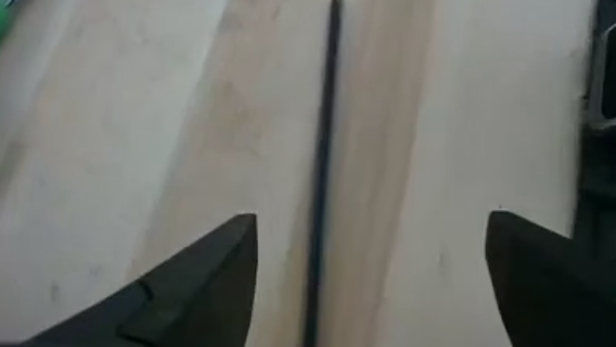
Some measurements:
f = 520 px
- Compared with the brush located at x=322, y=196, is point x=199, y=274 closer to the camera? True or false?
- True
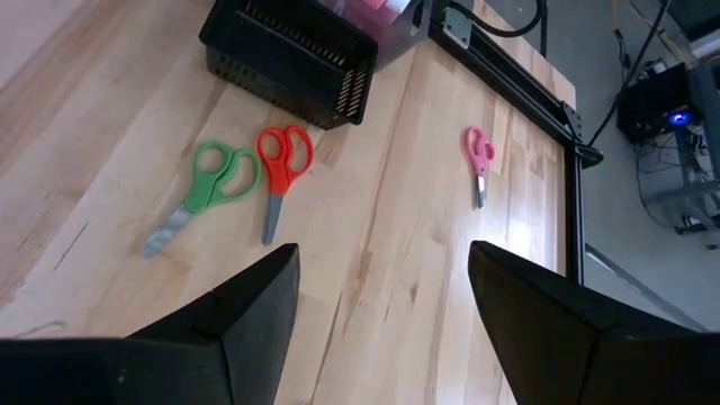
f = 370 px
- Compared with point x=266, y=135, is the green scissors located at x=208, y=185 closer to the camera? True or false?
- True
